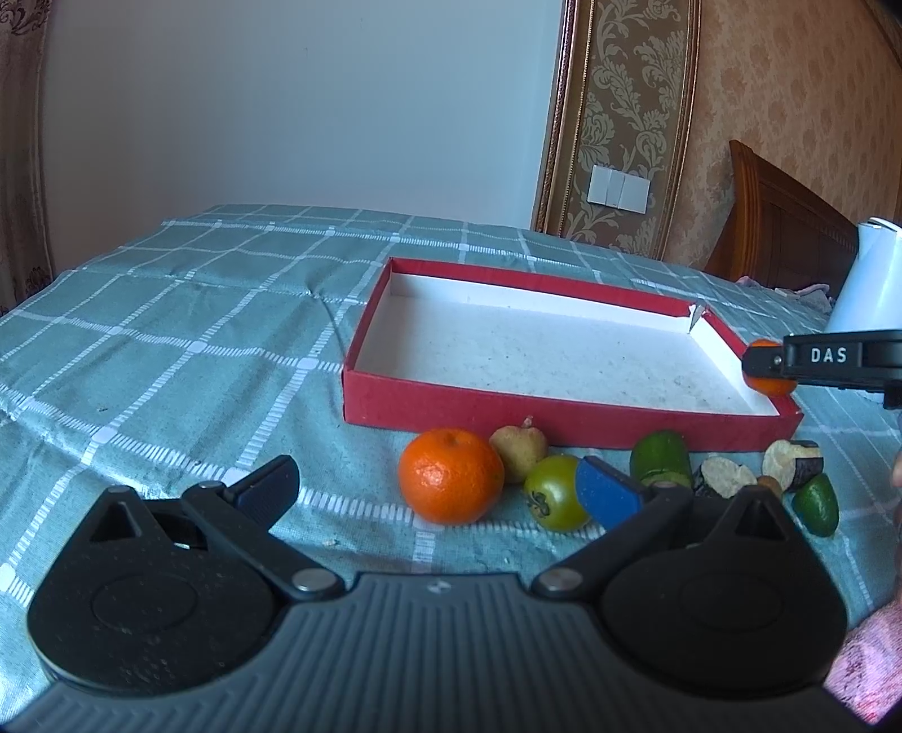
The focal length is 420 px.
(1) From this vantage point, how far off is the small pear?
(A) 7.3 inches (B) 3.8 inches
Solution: A
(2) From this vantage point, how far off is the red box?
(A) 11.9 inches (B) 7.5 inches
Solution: A
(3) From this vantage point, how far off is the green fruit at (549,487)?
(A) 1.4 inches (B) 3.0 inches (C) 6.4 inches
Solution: C
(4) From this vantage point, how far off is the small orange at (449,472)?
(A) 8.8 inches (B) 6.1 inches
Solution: B
